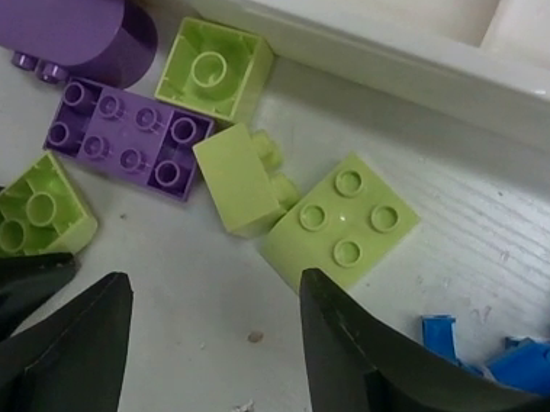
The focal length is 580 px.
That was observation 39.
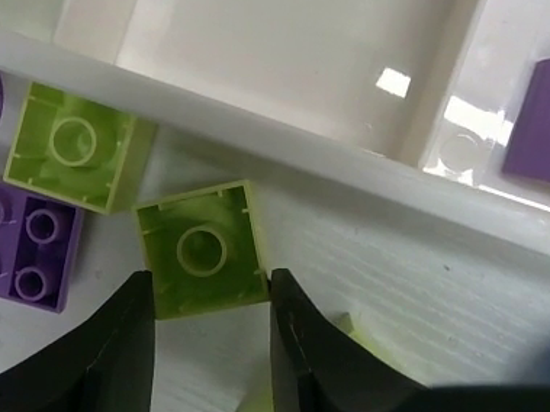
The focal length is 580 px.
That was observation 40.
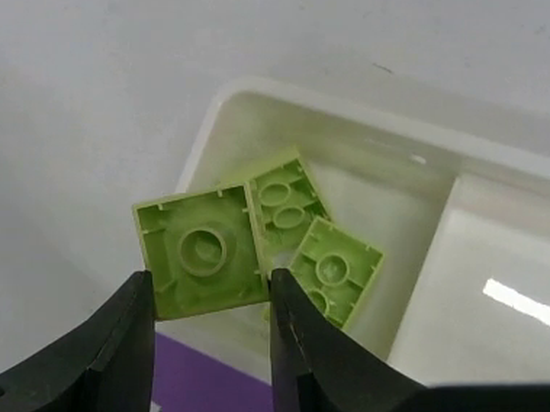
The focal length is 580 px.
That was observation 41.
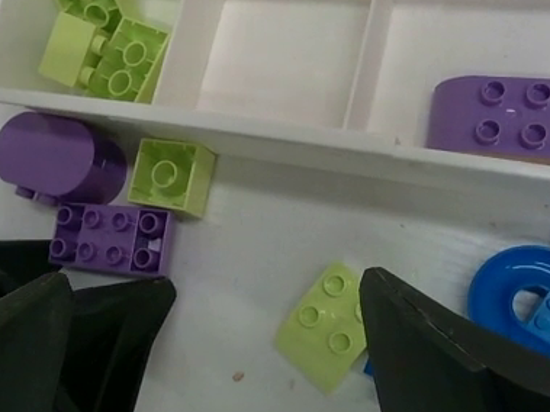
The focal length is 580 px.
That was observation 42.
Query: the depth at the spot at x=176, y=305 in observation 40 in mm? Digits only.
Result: 147
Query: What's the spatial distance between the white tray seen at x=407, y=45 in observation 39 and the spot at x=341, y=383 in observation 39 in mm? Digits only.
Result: 94
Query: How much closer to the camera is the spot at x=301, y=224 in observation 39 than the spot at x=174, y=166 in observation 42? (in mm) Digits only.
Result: 74
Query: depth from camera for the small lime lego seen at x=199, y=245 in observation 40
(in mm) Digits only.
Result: 148
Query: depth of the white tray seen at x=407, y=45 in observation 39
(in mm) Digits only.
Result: 150
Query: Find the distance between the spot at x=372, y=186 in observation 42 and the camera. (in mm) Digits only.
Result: 260
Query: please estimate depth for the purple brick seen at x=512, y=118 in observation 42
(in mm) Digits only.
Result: 228
